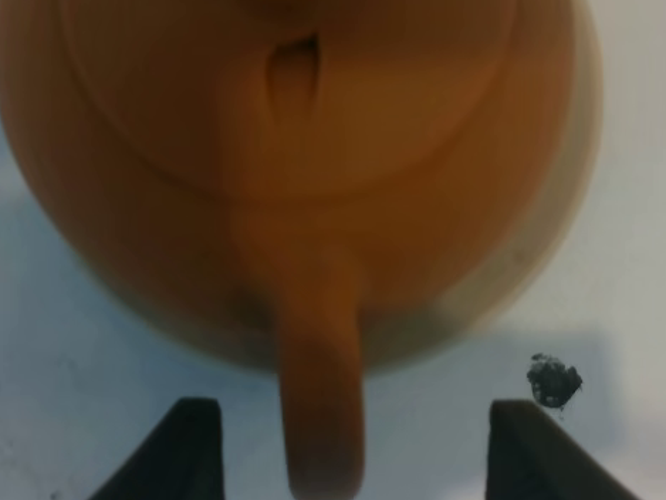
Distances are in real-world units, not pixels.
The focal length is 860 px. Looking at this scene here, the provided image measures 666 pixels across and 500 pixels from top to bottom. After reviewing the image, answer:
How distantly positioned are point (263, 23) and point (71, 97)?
0.027 m

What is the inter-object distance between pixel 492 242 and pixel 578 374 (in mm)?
61

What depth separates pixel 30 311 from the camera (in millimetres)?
173

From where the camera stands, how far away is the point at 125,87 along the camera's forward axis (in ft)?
0.348

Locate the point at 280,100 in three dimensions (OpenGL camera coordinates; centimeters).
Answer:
(-0.6, 1.8, -10.4)

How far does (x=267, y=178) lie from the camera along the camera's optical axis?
10.6cm

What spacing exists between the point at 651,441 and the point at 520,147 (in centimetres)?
8.2

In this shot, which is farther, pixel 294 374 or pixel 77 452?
pixel 77 452

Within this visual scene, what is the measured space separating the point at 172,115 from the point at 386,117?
0.026 m

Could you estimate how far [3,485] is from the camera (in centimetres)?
17.1

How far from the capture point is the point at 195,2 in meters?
0.104

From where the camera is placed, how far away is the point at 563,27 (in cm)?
12.2

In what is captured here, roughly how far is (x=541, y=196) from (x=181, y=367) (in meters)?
0.079

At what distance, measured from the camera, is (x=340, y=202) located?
10.7 cm

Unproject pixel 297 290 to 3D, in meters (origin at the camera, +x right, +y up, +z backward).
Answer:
(-0.005, -0.005, -0.110)

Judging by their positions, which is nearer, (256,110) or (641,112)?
(256,110)

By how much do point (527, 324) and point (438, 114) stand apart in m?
0.076

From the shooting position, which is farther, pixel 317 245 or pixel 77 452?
pixel 77 452

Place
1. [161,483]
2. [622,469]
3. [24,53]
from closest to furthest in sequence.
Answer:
[161,483] → [24,53] → [622,469]

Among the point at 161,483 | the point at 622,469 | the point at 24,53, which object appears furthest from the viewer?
the point at 622,469

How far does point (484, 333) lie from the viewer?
0.171 metres

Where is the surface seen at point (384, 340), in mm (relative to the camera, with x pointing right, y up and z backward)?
(10, -17, -166)

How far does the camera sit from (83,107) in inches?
4.29
